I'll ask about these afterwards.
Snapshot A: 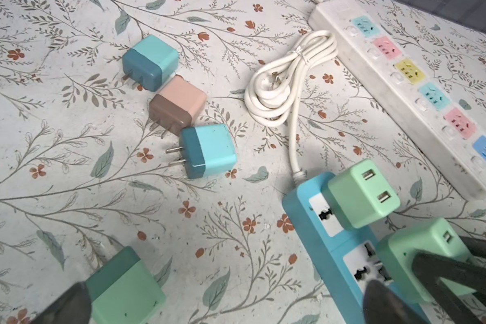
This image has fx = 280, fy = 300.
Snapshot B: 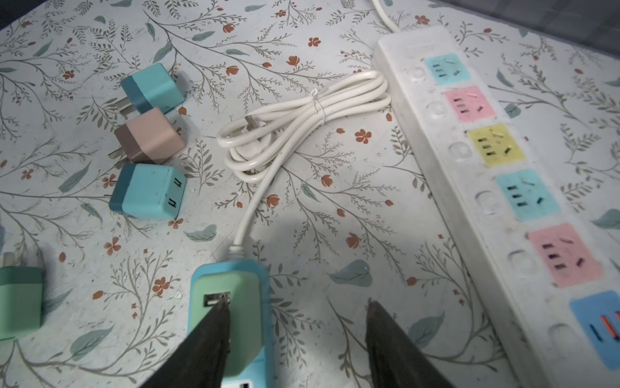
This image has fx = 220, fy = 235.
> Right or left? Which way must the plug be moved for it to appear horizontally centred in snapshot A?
Left.
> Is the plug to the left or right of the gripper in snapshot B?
Left.
